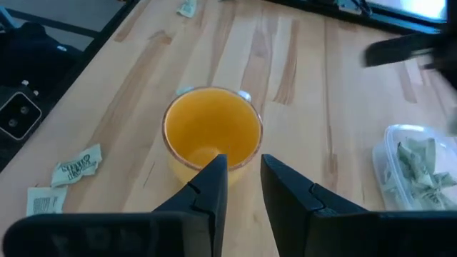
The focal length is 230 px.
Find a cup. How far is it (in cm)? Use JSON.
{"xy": [211, 131], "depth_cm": 26.2}
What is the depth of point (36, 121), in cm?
27.5
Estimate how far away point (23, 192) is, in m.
0.243
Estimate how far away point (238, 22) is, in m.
0.455
